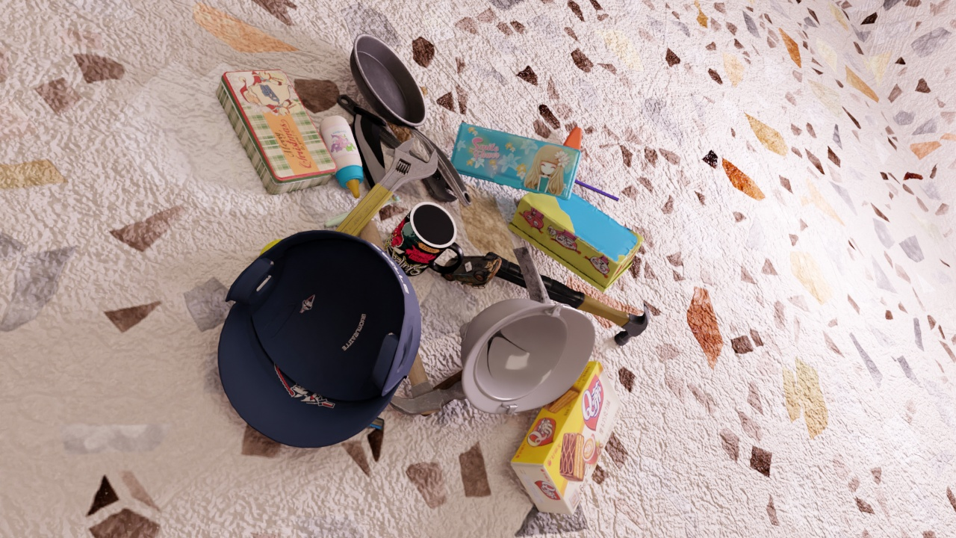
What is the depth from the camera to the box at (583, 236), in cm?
126.4
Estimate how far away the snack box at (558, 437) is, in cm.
107.4
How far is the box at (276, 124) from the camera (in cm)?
107.6
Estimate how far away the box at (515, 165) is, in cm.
127.6
